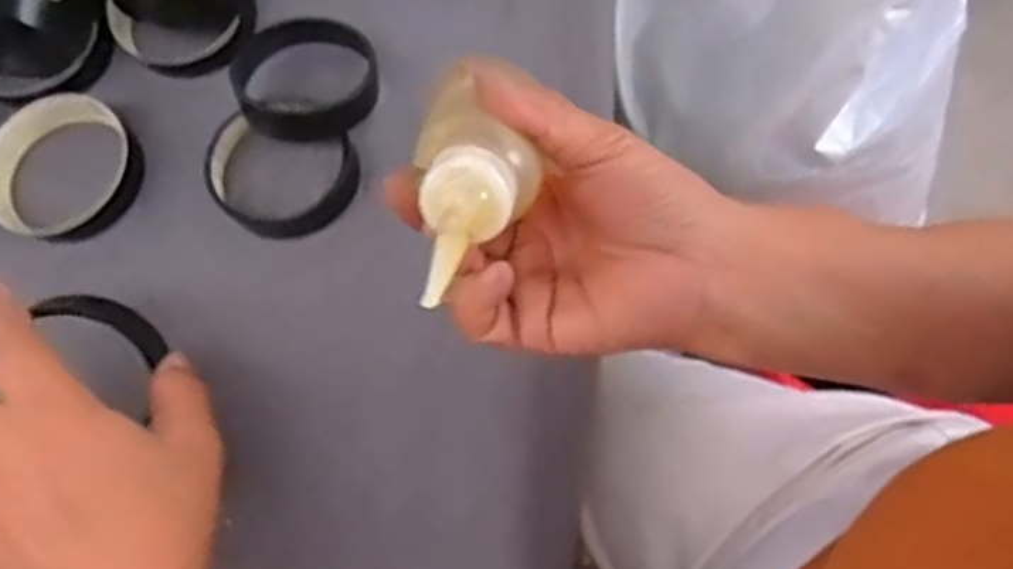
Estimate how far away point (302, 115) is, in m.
0.423
